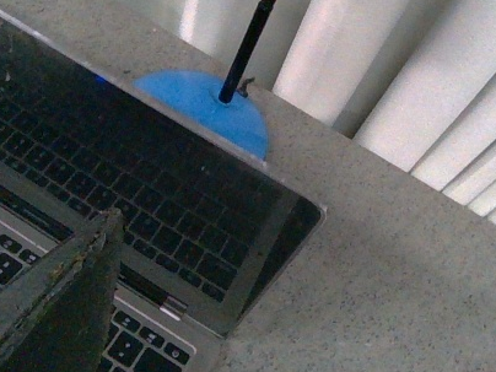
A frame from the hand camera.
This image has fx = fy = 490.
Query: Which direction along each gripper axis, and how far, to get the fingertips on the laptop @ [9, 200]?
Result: It's 20 cm left, 16 cm down and 19 cm forward in the gripper's frame.
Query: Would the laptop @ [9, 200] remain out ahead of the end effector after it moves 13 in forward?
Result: No.
